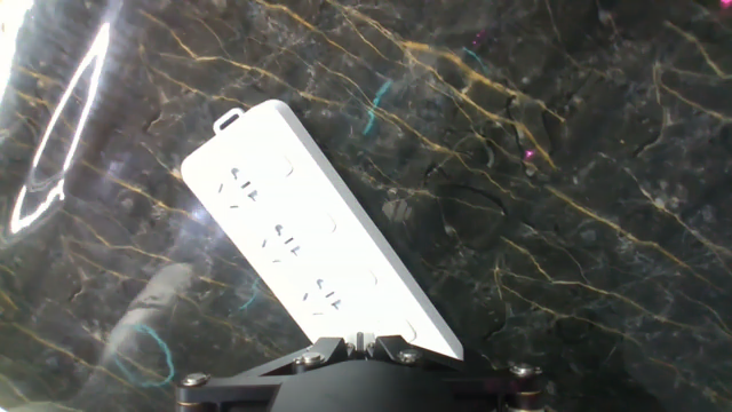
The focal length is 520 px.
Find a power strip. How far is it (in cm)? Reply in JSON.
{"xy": [263, 179], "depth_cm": 29.9}
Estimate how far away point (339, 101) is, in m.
0.31
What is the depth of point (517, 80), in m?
0.29
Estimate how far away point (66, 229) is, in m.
0.36
